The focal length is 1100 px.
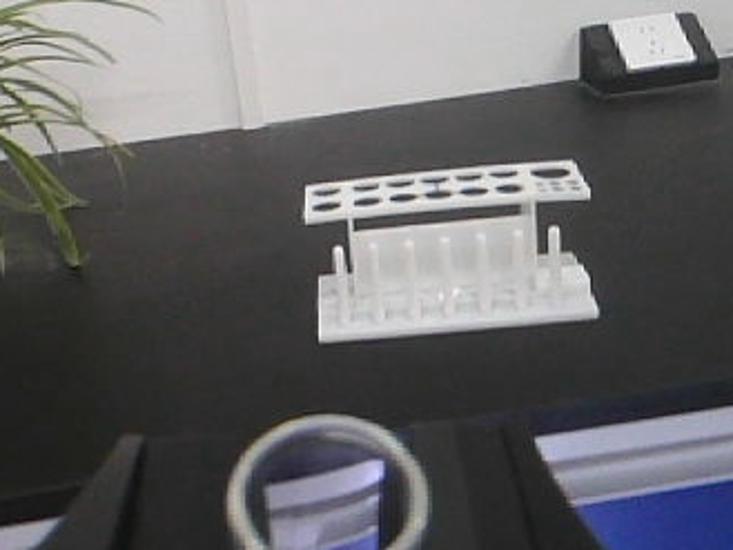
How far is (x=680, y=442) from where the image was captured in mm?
806

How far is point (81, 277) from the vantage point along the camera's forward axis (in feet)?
3.330

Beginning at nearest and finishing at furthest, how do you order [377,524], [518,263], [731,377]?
[377,524] → [731,377] → [518,263]

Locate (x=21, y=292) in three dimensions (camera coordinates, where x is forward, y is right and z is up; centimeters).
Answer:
(99.5, -31.5, -1.6)

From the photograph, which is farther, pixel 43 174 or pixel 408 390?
pixel 43 174

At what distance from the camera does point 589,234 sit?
0.998 metres

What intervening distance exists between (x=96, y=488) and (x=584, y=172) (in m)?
1.067

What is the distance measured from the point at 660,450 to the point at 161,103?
804 millimetres

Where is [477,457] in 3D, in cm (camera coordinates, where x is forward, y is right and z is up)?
(10.7, 1.1, -1.8)

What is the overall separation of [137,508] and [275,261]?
90.3cm

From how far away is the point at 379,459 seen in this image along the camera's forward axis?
9.8cm

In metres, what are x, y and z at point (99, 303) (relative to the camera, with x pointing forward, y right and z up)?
(0.956, -0.234, -0.026)

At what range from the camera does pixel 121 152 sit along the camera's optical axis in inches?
52.36

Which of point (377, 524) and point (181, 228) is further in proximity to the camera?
point (181, 228)

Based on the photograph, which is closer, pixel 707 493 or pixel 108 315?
pixel 707 493

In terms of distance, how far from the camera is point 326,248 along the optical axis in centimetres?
102.2

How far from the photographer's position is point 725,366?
2.570ft

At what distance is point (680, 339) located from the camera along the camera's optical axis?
819 millimetres

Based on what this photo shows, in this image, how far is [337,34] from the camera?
137.2 cm

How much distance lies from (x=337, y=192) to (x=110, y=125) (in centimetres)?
57.1

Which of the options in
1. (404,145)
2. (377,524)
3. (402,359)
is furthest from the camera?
(404,145)

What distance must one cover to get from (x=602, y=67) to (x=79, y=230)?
674mm

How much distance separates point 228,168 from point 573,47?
49.4cm
